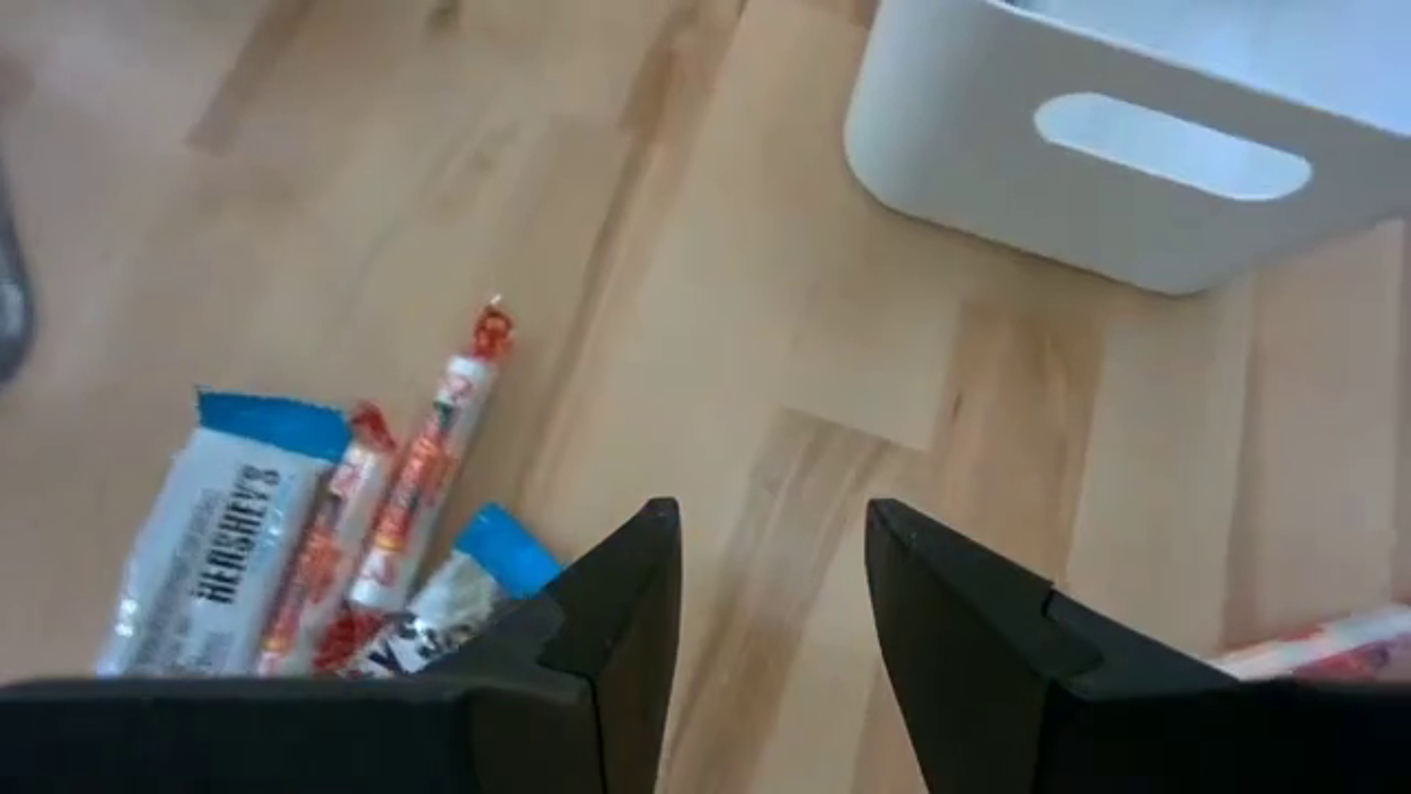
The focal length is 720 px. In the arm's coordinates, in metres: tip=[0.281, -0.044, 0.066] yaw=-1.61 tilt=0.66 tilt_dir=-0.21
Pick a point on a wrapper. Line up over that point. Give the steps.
Wrapper: at (217, 539)
Where the gripper would land: (717, 563)
Gap right in the picture ≈ -0.112 m
Gap up in the picture ≈ 0.004 m
Picture right, in the arm's axes = (cos(yaw), sin(yaw)) = (cos(-1.61), sin(-1.61)) = (-0.039, -0.999)
Picture up, in the arm's axes = (-sin(yaw), cos(yaw)) = (0.999, -0.039)
Move = gap right × picture right + gap up × picture up = -0.112 × (-0.039, -0.999) + 0.004 × (0.999, -0.039) = (0.008, 0.112) m
Goal = tip + move = (0.281, -0.044) + (0.008, 0.112) = (0.289, 0.068) m
Distance to move = √(0.008² + 0.112²) = 0.112 m
Lined up to begin with (within 0.02 m)? 0.112 ≥ 0.02, so no
